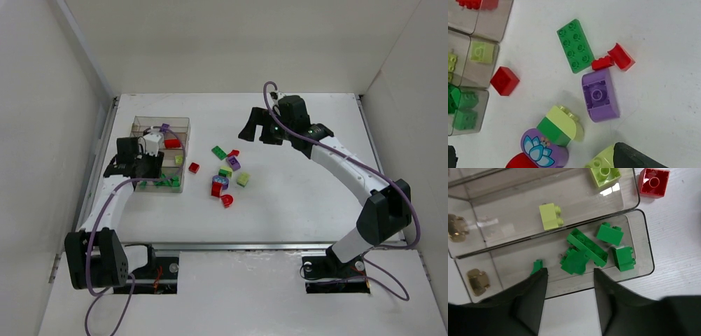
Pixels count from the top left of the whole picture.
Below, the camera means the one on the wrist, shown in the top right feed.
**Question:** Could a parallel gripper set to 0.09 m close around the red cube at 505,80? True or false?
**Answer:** True

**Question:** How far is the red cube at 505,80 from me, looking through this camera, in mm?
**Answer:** 404 mm

